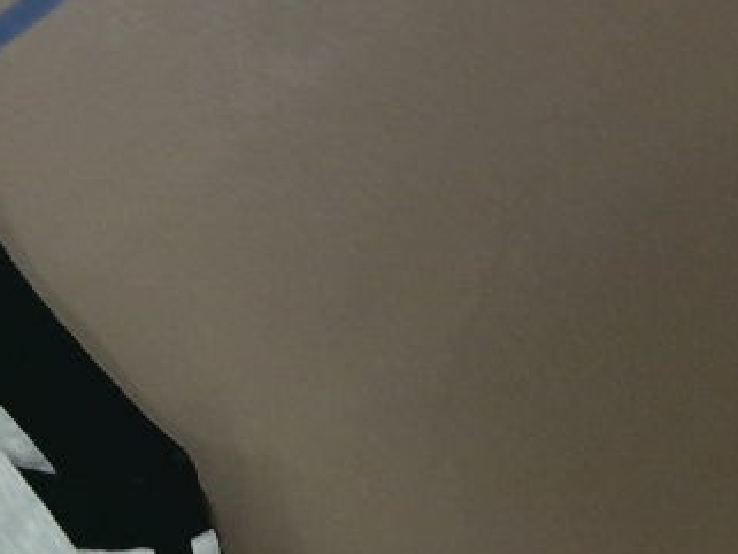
Say the depth of the spot at pixel (346, 235). (in metres)
Roughly 0.312 m.

Give the depth of the spot at pixel (506, 10) relative to the camera. (in metres)
Roughly 0.331 m.

How far is the spot at pixel (520, 148) from me, looking through this camera (metres)?
Roughly 0.320 m.

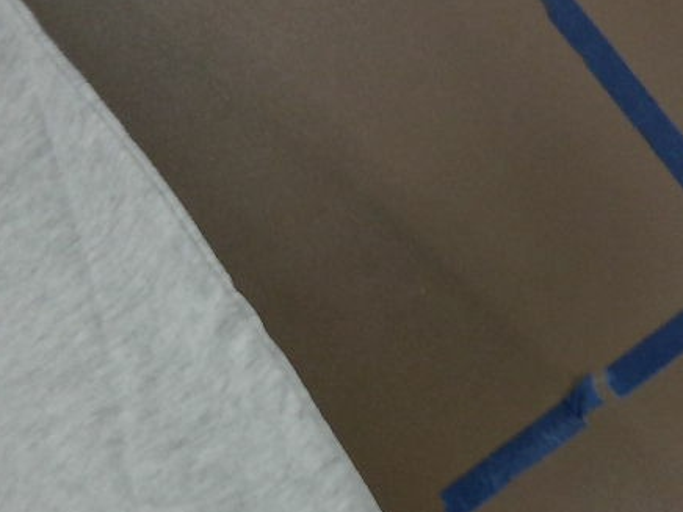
Say the depth of the spot at pixel (160, 381). (in metres)
Roughly 0.199 m.

Give the depth of the spot at pixel (174, 158) relative to the camera. (in metres)
Roughly 0.230 m.

How far is the spot at pixel (484, 129) from me, looking through this camera (metres)?
Roughly 0.228 m.

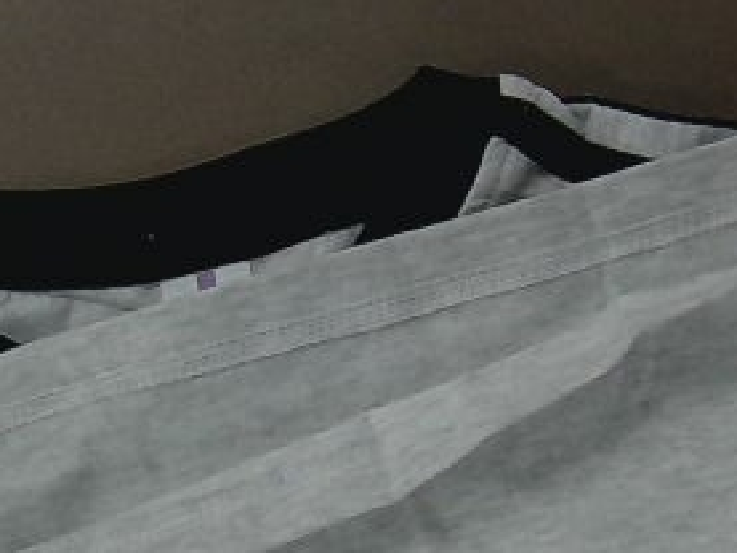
Say the depth of the spot at pixel (733, 128). (in metres)
Roughly 0.331 m.

Give the depth of the spot at pixel (230, 386) relative to the camera. (in metres)
Roughly 0.335 m.

How far is the spot at pixel (690, 370) from me, looking through this camera (metres)?
Roughly 0.326 m.

